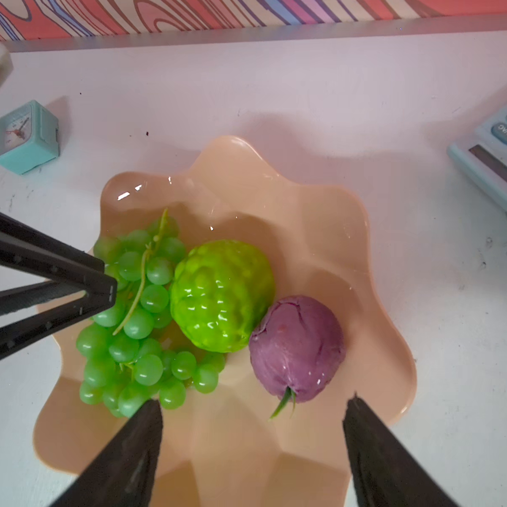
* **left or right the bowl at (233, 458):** Left.
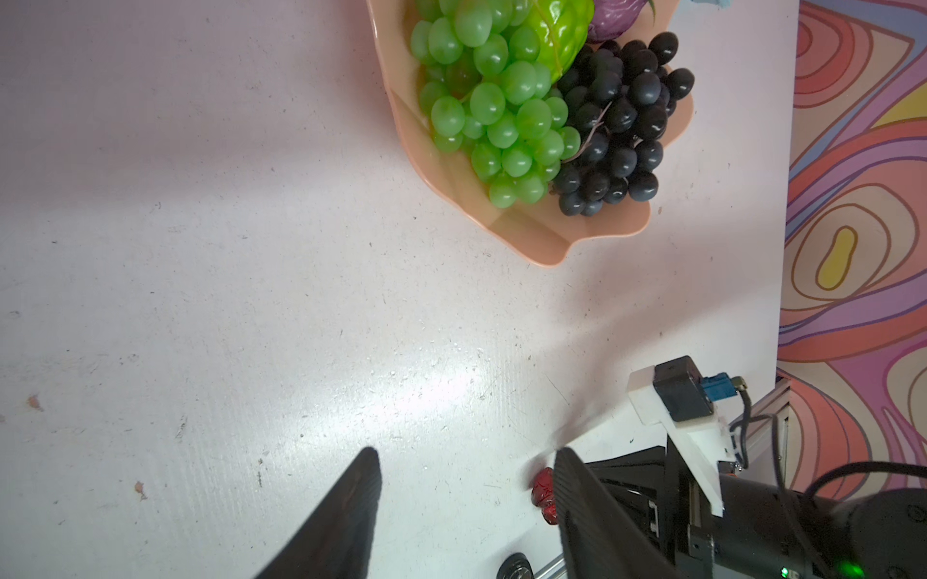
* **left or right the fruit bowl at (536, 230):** Right.
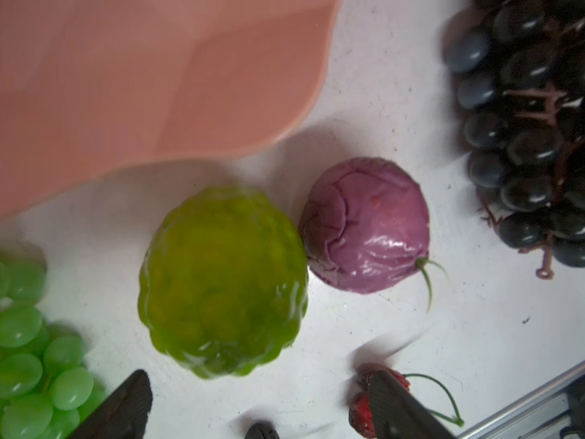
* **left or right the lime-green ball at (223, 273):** Left.
